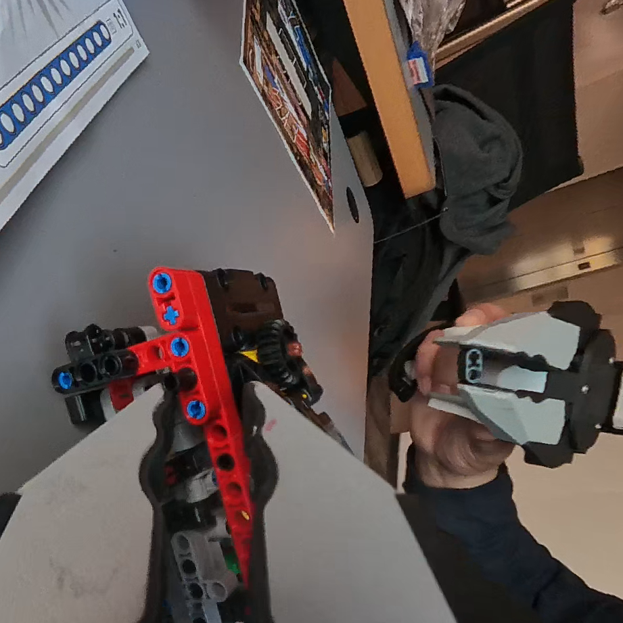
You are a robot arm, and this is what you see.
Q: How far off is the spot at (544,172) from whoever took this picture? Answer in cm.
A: 152.7 cm.
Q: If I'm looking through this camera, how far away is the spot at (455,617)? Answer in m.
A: It's roughly 0.070 m from the lens.
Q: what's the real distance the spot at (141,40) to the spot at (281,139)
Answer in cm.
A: ~17.5 cm
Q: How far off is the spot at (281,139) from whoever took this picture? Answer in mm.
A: Looks like 423 mm.
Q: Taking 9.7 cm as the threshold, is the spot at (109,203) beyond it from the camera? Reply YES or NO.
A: YES
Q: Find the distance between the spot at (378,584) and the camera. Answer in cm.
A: That's 7.4 cm.
